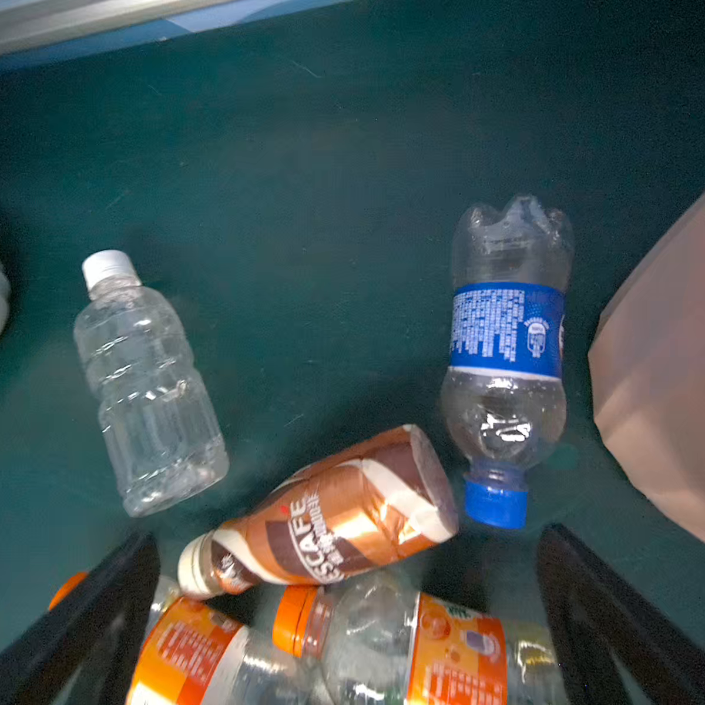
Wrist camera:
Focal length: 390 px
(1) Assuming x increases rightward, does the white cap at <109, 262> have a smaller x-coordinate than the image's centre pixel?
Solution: Yes.
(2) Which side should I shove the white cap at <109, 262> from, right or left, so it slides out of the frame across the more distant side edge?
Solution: Left.
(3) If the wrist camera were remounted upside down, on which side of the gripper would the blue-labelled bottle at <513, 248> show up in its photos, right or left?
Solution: Left.
